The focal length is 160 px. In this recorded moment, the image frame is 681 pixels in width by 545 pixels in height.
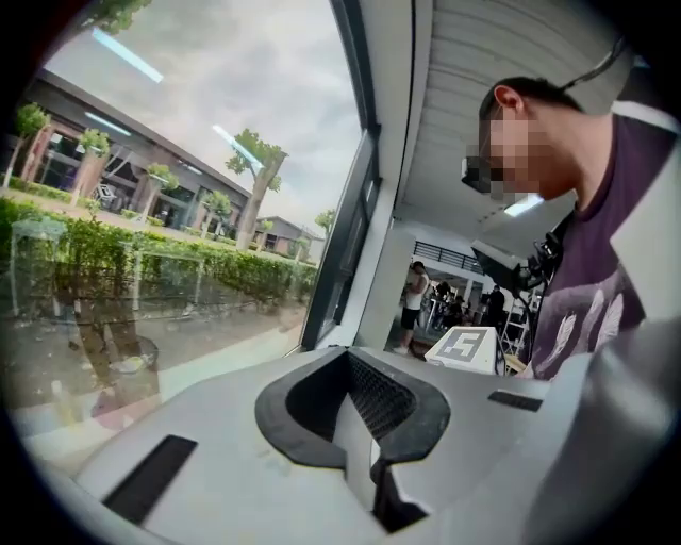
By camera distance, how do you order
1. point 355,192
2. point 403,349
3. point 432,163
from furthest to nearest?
point 403,349
point 432,163
point 355,192

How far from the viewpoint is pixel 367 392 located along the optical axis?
3.16 inches

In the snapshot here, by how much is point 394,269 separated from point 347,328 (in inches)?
38.35

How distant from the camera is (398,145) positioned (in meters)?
1.391

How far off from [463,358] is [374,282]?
1911 mm

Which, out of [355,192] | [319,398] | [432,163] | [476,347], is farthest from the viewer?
[432,163]

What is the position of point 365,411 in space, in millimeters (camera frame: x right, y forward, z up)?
(13, 80, -87)

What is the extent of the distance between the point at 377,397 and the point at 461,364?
0.437ft

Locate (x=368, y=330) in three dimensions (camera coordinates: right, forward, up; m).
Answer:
(0.330, 2.023, -0.797)

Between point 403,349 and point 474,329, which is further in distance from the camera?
point 403,349

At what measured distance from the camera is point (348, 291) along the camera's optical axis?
6.716 feet

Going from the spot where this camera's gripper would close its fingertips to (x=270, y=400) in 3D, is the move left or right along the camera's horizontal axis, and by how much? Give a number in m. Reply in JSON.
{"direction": "left", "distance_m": 0.037}

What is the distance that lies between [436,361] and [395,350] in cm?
261.3

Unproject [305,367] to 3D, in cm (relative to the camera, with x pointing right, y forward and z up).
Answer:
(-2.0, 7.8, -5.3)

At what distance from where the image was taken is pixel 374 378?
78 mm

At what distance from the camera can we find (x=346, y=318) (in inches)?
80.60

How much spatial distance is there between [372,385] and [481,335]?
0.550 feet

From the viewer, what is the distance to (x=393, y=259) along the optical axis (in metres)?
1.996

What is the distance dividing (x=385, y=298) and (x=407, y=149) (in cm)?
180.4

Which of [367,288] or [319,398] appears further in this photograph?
[367,288]

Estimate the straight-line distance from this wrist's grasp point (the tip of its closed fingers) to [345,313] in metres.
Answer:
2.011

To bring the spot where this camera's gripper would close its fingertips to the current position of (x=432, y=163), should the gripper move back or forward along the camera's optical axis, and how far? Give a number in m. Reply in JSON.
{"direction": "forward", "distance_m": 1.580}

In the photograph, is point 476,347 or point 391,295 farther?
point 391,295

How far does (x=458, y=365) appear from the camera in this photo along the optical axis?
0.141 metres

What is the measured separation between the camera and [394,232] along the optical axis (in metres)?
2.006

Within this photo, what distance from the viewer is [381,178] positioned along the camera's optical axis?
2.030 meters

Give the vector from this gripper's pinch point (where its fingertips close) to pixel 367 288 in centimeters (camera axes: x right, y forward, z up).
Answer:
(29.7, 190.7, -18.8)
